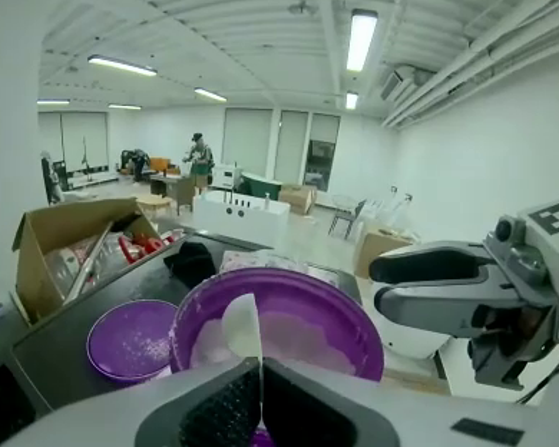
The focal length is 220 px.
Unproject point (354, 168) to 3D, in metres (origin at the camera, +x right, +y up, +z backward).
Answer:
(1.752, 1.299, -4.983)

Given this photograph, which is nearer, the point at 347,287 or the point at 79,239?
the point at 347,287

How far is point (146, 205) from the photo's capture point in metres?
3.33

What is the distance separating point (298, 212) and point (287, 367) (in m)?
4.98

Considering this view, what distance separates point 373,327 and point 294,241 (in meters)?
3.43

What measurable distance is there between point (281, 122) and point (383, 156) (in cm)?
248.7

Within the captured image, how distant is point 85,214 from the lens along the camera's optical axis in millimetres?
682

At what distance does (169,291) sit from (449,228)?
8.968ft

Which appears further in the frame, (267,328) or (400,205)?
(400,205)

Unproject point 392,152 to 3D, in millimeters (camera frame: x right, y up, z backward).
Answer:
(2578, 1656, -4727)

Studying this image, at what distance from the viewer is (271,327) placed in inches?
8.44

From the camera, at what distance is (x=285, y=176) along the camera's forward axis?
5281mm

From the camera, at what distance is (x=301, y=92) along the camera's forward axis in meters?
4.14

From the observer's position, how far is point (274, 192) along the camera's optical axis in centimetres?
510.1

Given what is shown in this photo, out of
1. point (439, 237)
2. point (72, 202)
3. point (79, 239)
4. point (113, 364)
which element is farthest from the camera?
point (439, 237)

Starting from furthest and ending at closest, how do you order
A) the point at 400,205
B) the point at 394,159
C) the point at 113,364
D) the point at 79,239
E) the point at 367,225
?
the point at 394,159, the point at 400,205, the point at 367,225, the point at 79,239, the point at 113,364

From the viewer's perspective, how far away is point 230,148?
17.062ft

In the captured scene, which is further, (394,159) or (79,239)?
(394,159)

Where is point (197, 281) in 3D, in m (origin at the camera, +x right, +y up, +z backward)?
(-0.178, -0.125, -0.437)

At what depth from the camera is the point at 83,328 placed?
0.25 meters

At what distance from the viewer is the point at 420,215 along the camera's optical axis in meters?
2.96

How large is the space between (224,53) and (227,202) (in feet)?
7.42

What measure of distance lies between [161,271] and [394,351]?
2032mm
